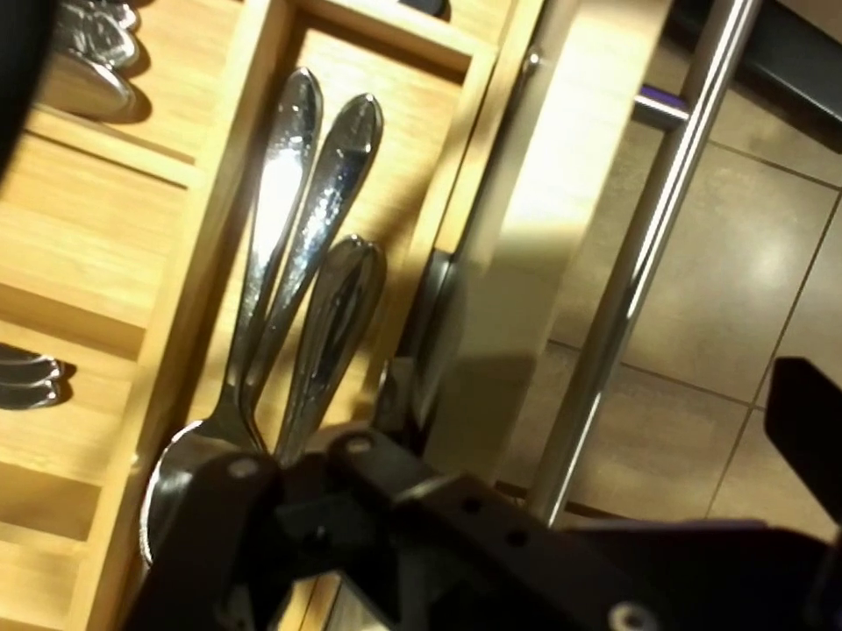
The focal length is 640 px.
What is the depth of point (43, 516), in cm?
20.0
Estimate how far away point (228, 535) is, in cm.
9.1
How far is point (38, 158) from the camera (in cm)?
20.2
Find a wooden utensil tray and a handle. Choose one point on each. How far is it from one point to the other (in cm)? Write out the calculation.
Wooden utensil tray: pixel (93, 277), depth ≈ 21.1 cm
Handle: pixel (351, 277), depth ≈ 20.6 cm
Difference in the image plane ≈ 8.6 cm
Depth difference = 21.1 - 20.6 = 0.5 cm
Distance = sqrt(difference in the image plane^2 + depth difference^2) = sqrt(8.6^2 + 0.5^2) = 8.6 cm
